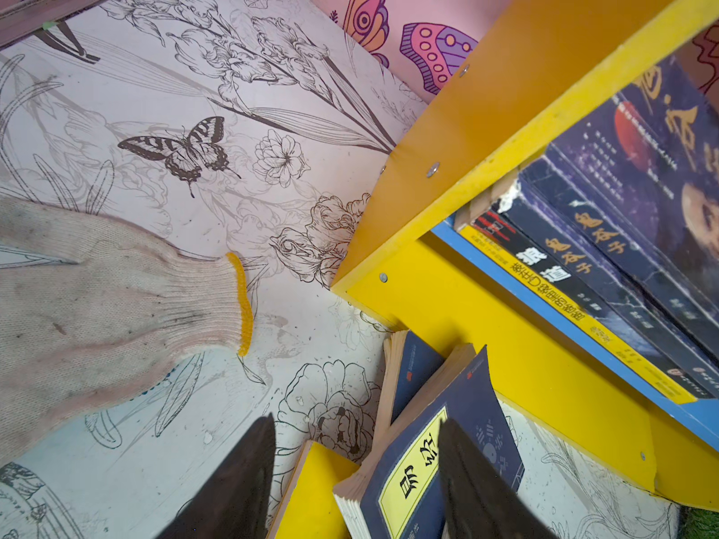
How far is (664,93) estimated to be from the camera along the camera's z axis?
184 millimetres

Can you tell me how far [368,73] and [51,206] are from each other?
1.275ft

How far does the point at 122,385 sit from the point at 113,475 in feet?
0.16

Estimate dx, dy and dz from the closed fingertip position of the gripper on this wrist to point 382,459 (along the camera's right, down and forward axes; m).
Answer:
(0.015, 0.066, 0.101)

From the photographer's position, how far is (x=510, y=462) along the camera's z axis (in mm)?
291

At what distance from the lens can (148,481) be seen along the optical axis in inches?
7.33

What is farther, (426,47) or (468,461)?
(426,47)

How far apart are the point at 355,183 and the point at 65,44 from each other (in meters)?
0.28

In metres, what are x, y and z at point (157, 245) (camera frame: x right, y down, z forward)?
(-0.151, -0.017, 0.227)

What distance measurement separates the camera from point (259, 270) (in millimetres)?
262

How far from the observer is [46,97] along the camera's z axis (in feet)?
0.76

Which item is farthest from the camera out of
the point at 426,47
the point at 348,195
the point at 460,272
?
the point at 426,47

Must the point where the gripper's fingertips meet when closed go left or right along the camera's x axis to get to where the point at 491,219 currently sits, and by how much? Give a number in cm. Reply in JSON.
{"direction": "right", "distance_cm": 6.7}

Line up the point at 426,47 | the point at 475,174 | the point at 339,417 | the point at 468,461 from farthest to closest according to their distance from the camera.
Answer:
1. the point at 426,47
2. the point at 339,417
3. the point at 475,174
4. the point at 468,461

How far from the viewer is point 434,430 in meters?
0.24

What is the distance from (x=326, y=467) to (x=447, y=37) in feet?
1.69

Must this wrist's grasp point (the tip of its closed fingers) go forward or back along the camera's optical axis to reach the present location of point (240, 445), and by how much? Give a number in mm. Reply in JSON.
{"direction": "back", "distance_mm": 20}

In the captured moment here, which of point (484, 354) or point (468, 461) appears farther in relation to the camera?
point (484, 354)

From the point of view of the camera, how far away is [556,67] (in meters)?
0.12

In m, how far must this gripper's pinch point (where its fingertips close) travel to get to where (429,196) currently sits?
0.13

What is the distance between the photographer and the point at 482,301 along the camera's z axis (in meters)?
0.36

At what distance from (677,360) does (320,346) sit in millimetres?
239

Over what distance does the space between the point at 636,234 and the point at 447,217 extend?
8.6cm

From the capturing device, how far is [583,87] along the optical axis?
0.356ft

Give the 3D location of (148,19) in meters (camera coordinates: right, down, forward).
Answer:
(-0.210, -0.234, 0.296)

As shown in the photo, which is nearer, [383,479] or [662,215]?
[662,215]

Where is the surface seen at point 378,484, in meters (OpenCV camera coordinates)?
(0.012, 0.124, 0.189)
